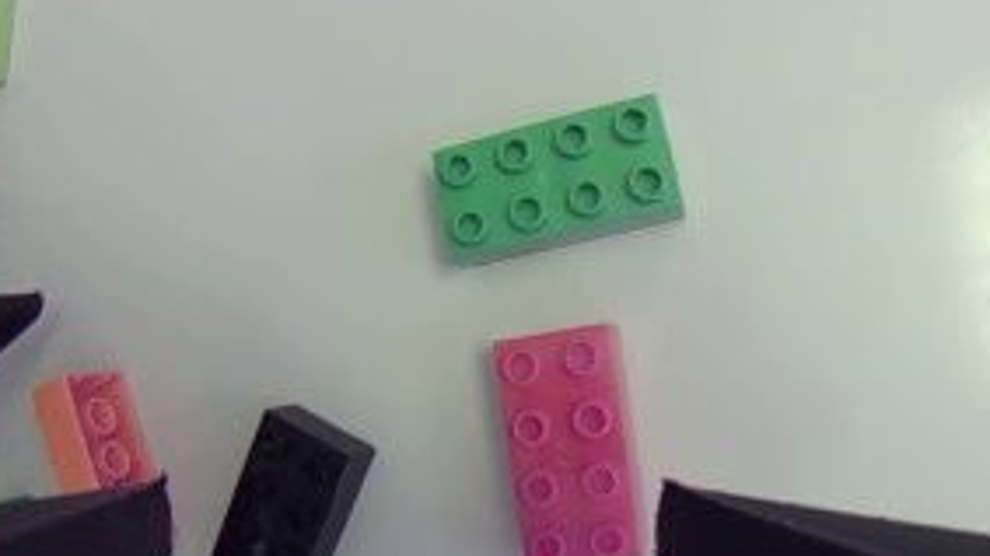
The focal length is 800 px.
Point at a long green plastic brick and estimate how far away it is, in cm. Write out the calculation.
Pixel: (550, 183)
Endpoints: (442, 211), (670, 154)
Span in the image = √((670 - 442)² + (211 - 154)²) = 235 px
Physical span ≈ 6.2 cm
Distance from the camera = focal length × physical span / span in the image = 800 × 6.2 / 235 = 21.1 cm
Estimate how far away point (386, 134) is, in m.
0.241
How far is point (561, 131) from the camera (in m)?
0.200
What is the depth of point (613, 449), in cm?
19.5
